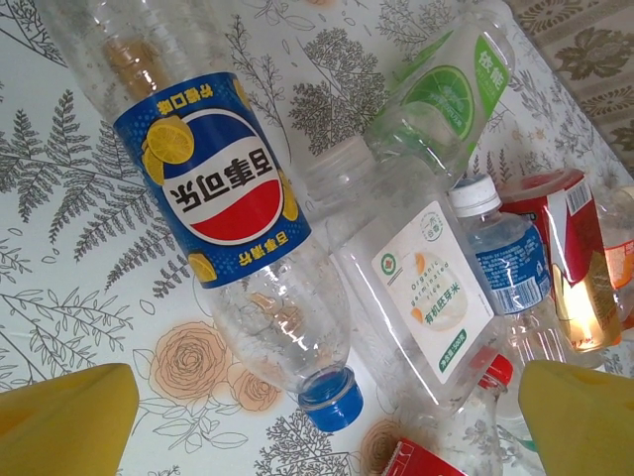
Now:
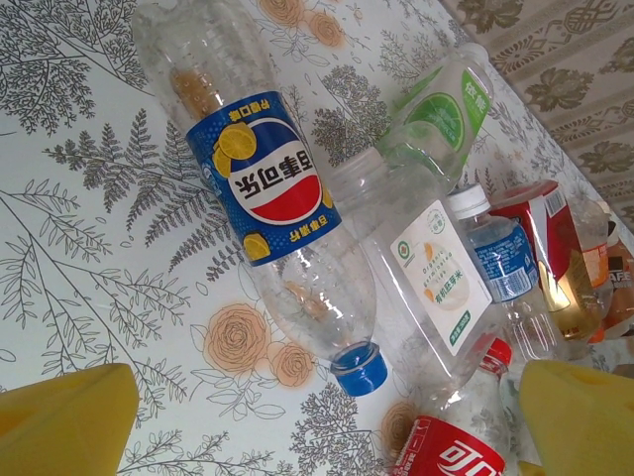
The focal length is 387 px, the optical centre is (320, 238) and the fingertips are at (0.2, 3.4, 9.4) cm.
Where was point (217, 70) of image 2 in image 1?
[144, 42]
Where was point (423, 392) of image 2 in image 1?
[409, 411]
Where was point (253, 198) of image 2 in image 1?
[192, 212]
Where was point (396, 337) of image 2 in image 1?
[378, 357]
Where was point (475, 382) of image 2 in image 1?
[470, 402]
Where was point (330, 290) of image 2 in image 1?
[294, 319]
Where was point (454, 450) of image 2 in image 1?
out of view
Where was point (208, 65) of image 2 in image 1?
[132, 36]
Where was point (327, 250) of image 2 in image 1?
[291, 270]
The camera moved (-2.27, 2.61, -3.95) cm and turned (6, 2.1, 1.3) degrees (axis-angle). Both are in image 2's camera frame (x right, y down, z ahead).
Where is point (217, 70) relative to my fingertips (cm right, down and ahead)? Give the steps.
Match in image 1: (144, 42)
Lens distortion: small
Without the rotation = (144, 42) rotated by (-6, -2.1, -1.3) degrees = (131, 92)
Parallax in x = 131 − 217 = -86 px
Pixels from centre = 131 − 320 = -189 px
Depth = (focal length × move right − pixels from centre × move ahead) ÷ parallax = (387 × (-2.27) − (-189) × (-3.95)) ÷ (-86) = (-878.49 − 746.55) ÷ (-86) = -1625.04 ÷ (-86) = 18.9 cm
Right of the camera = (x − centre x) × depth ÷ focal length = (217 − 320) × 18.9 ÷ 387 = -5.0 cm
Down from the camera = (y − centre y) × depth ÷ focal length = (70 − 238) × 18.9 ÷ 387 = -8.2 cm
From the fingertips = (right, down, depth) − fingertips = (-5.0, -8.2, 18.9) − (0.2, 3.4, 9.4) = (-5.2, -11.6, 9.5) cm
If I closed now, would that point be between the fingertips? no
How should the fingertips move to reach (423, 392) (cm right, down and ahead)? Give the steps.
Match in image 1: (409, 411)
Lens distortion: small
Without the rotation = (409, 411) rotated by (-6, -2.1, -1.3) degrees = (403, 458)
Parallax in y = 458 − 392 = 66 px
Pixels from centre = 458 − 238 = 220 px
Depth = (focal length × move down − pixels from centre × move ahead) ÷ parallax = (387 × 2.61 − 220 × (-3.95)) ÷ 66 = (1010.07 − (-869)) ÷ 66 = 1879.07 ÷ 66 = 28.5 cm
Right of the camera = (x − centre x) × depth ÷ focal length = (423 − 320) × 28.5 ÷ 387 = 7.6 cm
Down from the camera = (y − centre y) × depth ÷ focal length = (392 − 238) × 28.5 ÷ 387 = 11.3 cm
From the fingertips = (right, down, depth) − fingertips = (7.6, 11.3, 28.5) − (0.2, 3.4, 9.4) = (7.4, 7.9, 19.1) cm
If I closed now, would that point be between the fingertips? no
